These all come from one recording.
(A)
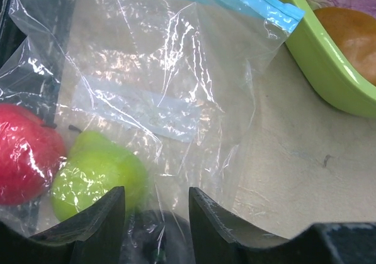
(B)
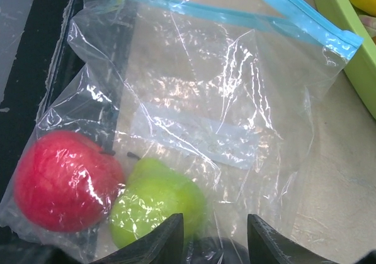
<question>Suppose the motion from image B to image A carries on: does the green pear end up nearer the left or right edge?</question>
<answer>Left</answer>
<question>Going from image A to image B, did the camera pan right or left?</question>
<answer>Left</answer>
